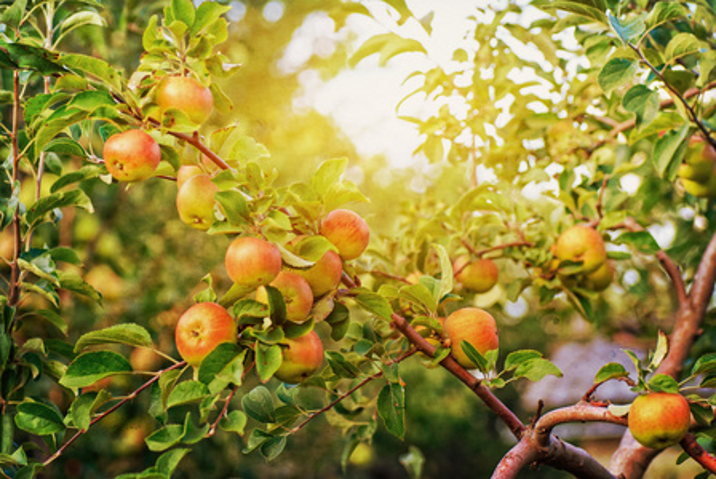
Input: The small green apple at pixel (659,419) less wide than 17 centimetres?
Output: Yep.
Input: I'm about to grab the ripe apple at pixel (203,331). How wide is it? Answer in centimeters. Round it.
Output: That'd be about 7 centimetres.
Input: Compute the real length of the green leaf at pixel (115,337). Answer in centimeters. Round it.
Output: Roughly 8 centimetres.
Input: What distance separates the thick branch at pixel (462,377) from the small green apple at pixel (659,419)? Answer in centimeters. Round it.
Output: Roughly 22 centimetres in a straight line.
